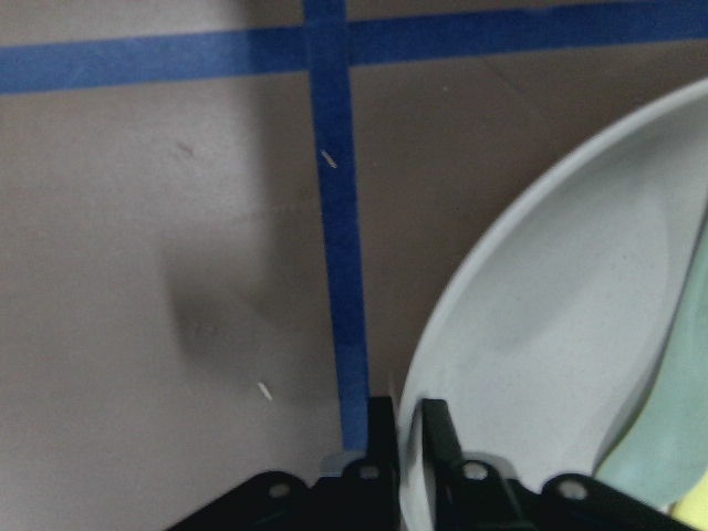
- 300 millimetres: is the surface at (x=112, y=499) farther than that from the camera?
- nope
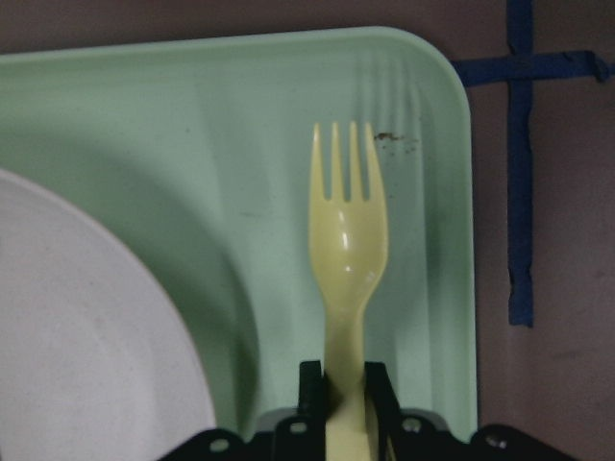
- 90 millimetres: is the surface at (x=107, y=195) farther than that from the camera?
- yep
